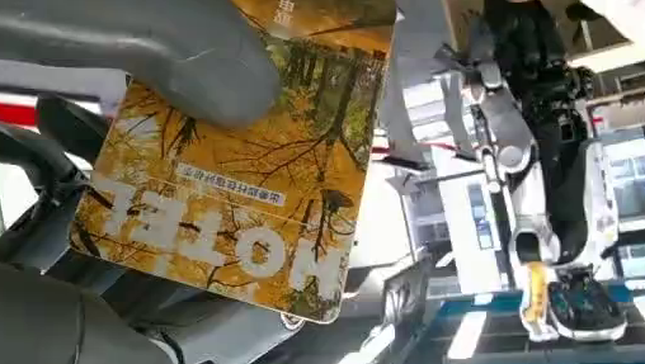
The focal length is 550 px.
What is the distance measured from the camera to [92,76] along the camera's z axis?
10.994ft

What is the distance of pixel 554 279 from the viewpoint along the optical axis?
190.7 centimetres

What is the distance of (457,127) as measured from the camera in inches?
241.28

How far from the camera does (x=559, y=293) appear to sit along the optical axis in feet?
6.397
